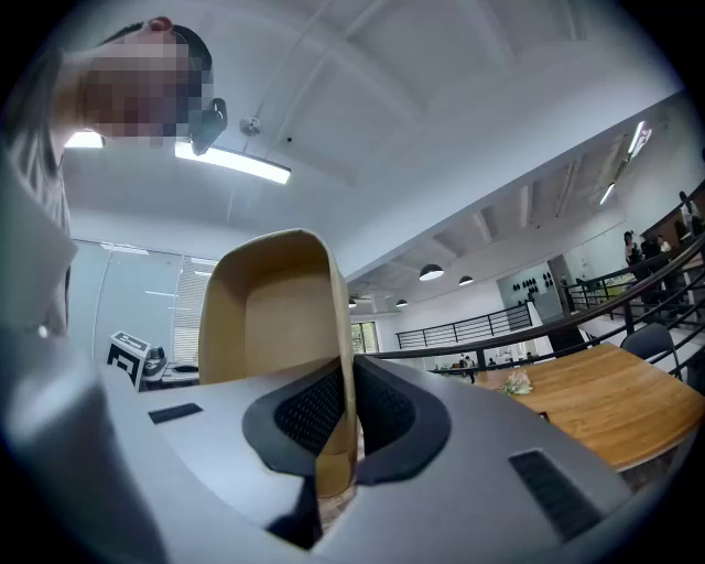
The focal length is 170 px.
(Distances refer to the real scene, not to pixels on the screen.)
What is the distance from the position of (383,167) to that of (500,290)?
655.4 centimetres

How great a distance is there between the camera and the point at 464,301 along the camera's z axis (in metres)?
6.014

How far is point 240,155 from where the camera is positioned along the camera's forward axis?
48.11 inches

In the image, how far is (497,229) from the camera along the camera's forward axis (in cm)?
447.7

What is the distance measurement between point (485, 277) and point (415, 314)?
3.397 m

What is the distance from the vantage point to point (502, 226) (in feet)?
14.070

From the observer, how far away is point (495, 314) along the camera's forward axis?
513.0 cm

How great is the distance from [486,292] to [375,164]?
6.229 m

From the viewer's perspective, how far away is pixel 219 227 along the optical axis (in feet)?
6.898

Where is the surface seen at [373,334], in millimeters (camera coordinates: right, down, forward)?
(887, 2464, 6957)

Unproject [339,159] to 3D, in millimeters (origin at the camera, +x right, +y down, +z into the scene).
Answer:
(-207, -1799, 2213)

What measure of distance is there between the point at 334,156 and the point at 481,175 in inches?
78.25

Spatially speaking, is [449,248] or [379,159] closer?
[379,159]

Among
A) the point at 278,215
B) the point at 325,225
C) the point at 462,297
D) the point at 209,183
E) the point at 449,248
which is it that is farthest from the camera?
the point at 462,297

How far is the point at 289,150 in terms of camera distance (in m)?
1.938

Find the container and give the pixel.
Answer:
(273, 313)

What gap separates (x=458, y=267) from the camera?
20.072 ft

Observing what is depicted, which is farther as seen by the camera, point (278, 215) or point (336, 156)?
point (278, 215)
